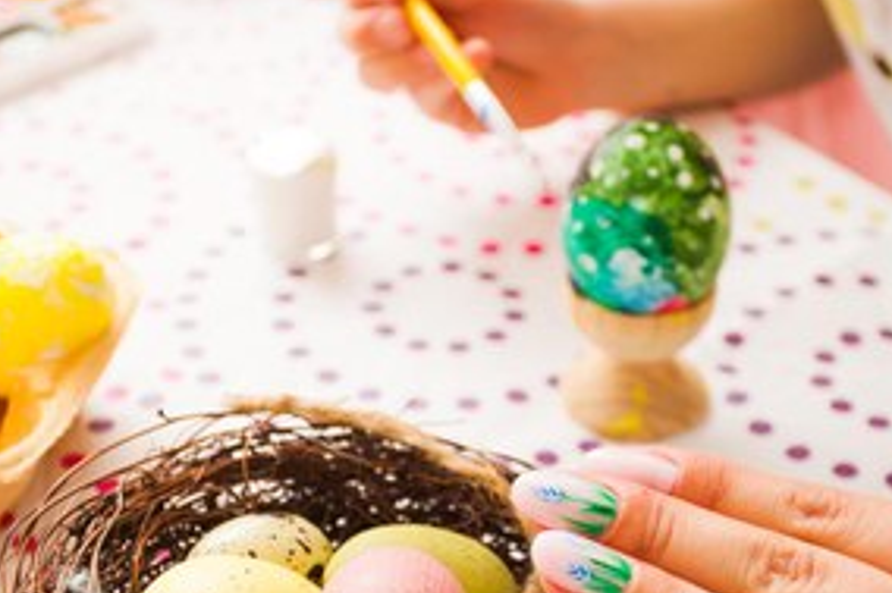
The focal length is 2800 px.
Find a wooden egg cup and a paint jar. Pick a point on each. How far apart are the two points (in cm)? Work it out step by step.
Wooden egg cup: pixel (636, 371), depth ≈ 76.4 cm
Paint jar: pixel (293, 196), depth ≈ 81.5 cm
Offset in the image plane ≈ 11.2 cm
Depth offset = 81.5 - 76.4 = 5.1 cm
Distance = √(offset in the image plane² + depth offset²) = √(11.2² + 5.1²) = 12.3 cm
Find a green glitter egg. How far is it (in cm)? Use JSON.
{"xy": [648, 218], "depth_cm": 71.9}
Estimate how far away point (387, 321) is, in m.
0.808
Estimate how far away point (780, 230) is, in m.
0.857
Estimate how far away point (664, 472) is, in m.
0.658
